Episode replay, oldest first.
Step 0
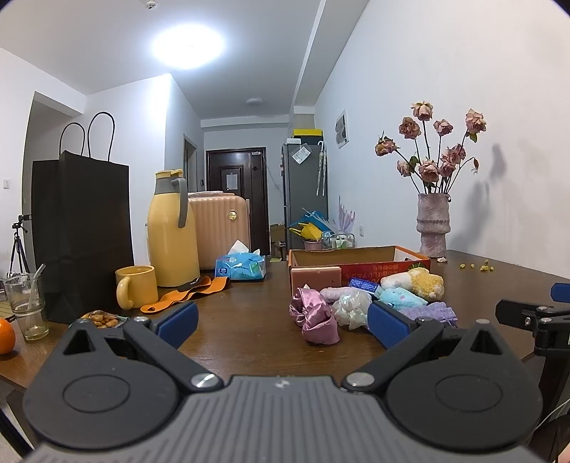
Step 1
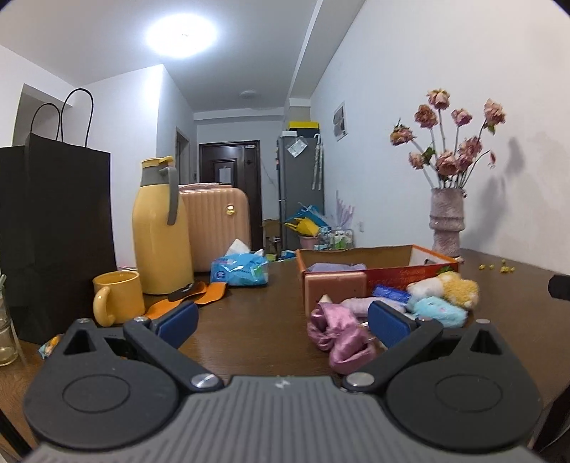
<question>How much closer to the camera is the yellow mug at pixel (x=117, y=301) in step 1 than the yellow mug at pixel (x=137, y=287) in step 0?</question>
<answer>10.9cm</answer>
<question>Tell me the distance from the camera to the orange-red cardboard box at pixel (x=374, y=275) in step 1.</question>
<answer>46.7cm</answer>
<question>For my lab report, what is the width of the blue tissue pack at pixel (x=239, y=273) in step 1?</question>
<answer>13.5cm</answer>
